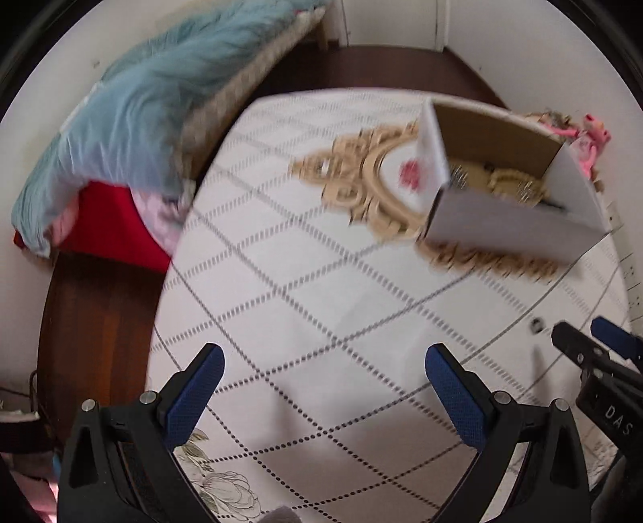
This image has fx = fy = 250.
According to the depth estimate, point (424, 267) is 0.186 meters from the camera.
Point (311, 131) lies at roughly 0.272 meters from the camera.
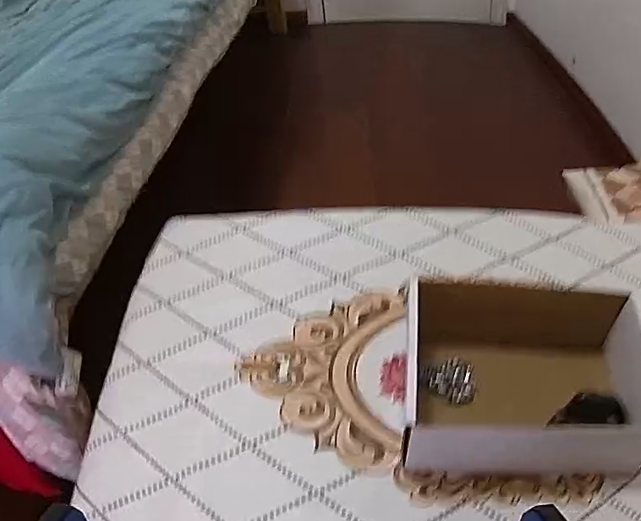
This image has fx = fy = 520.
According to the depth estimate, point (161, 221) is 1.281 meters from the camera.
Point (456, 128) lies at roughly 1.522 meters from the camera.
